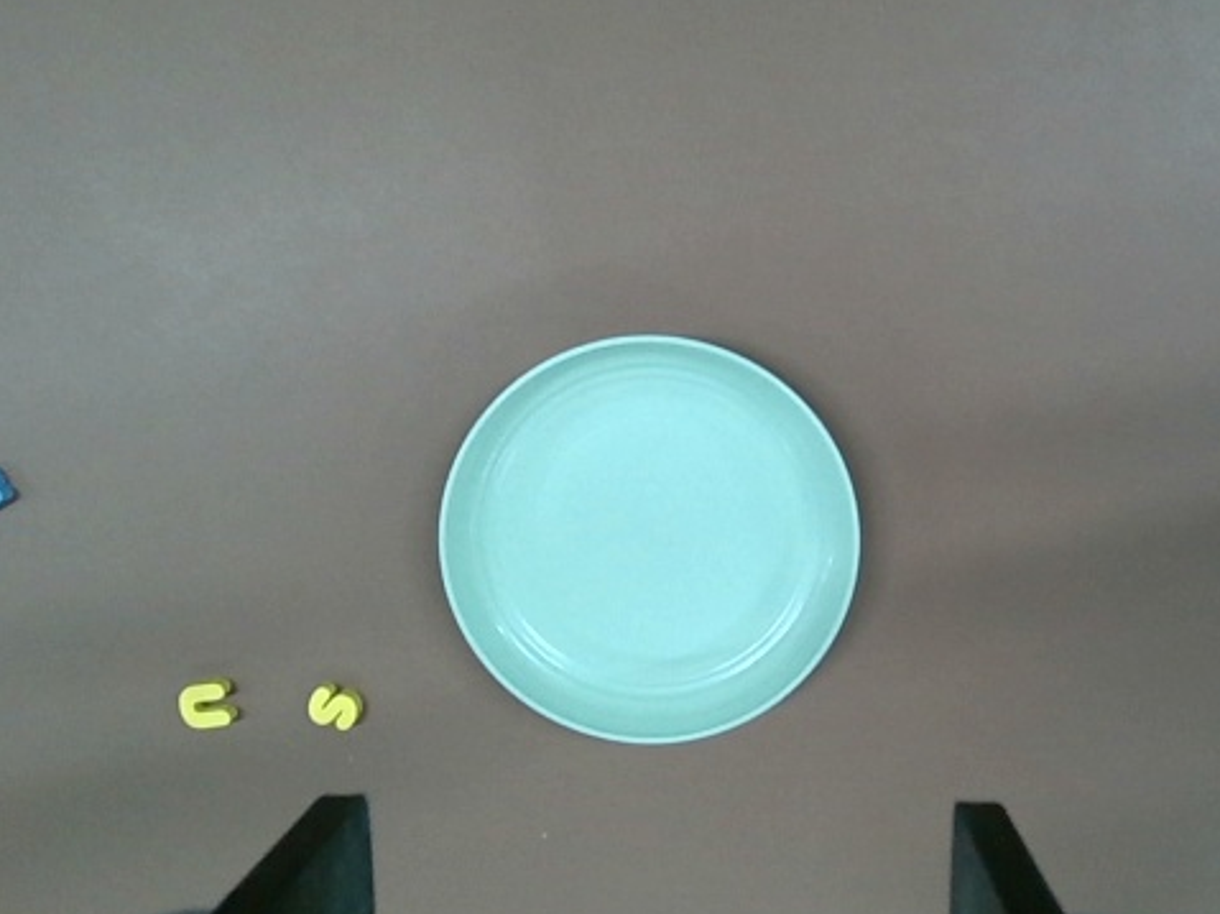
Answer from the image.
Operator: Is the breadth of the green plate smaller than 47 cm? True or false?
Robot: true
Operator: Find the depth of the green plate.
Robot: roughly 48.8 cm
